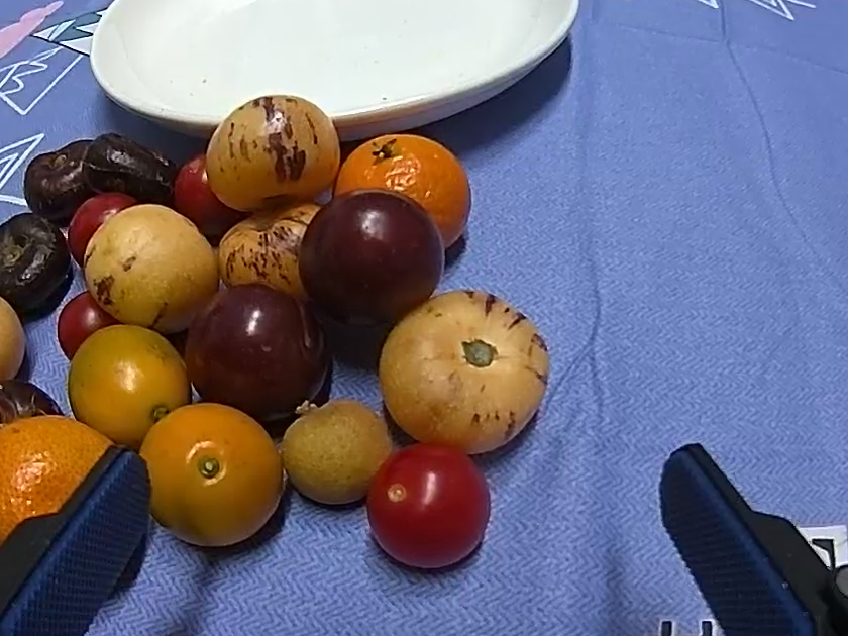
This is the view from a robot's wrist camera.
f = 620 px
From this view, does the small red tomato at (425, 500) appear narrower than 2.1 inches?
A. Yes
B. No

A

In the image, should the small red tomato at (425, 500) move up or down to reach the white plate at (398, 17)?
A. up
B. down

A

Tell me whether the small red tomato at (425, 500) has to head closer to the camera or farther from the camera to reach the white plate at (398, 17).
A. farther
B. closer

A

